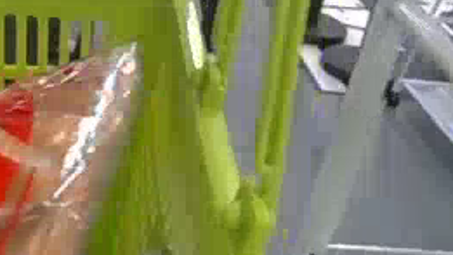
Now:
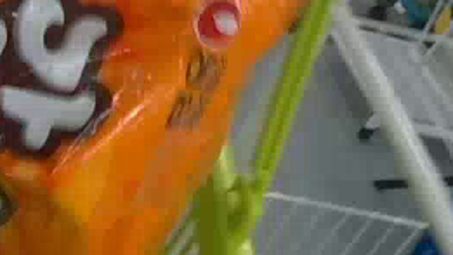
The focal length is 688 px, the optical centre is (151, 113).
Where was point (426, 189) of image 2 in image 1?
out of view
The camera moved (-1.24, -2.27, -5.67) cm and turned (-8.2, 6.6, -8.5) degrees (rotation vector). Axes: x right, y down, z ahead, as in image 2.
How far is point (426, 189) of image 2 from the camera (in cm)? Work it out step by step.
In image 1: out of view, so can't triangulate
Depth by eye ≈ 28.9 cm
